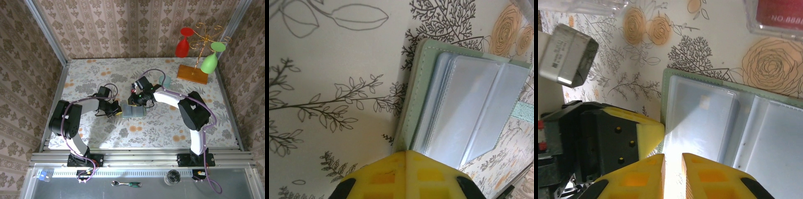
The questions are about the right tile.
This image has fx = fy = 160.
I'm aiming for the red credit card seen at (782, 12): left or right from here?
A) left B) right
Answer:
B
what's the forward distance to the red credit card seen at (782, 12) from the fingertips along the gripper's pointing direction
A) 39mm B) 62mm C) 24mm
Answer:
C
